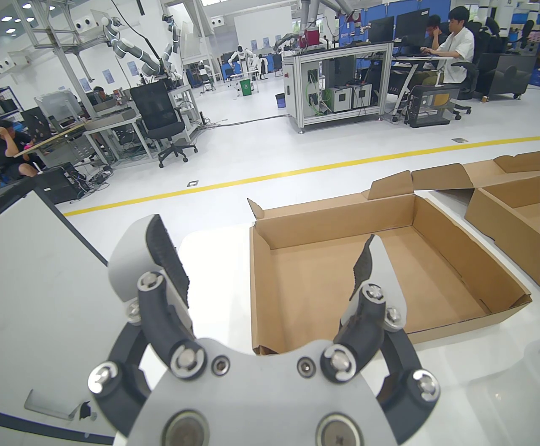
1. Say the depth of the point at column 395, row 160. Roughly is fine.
6 feet.
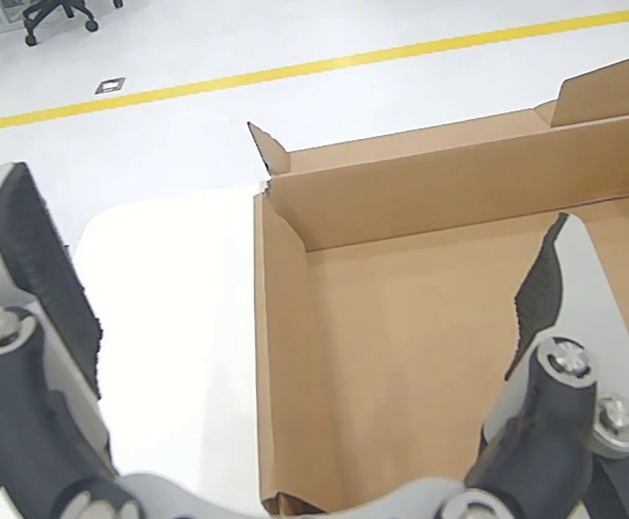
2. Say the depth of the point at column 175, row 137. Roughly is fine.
6 feet.
